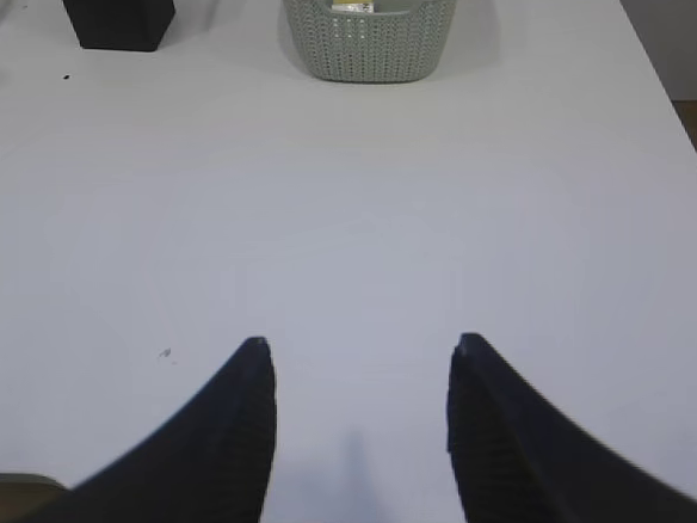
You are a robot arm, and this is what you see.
viewer distance to the spot at <176, 136>: 0.484 meters.
viewer distance to the spot at <176, 129>: 0.490 meters.
viewer distance to the spot at <477, 365>: 0.101 meters.
viewer distance to the spot at <62, 123>: 0.497 meters.
viewer distance to the spot at <338, 400>: 0.349 meters.
viewer distance to the spot at <197, 274>: 0.404 meters.
the spot at <62, 123> to the spot at <330, 103> dist: 0.225 meters.
the spot at <330, 103> depth from viewpoint: 0.506 meters.
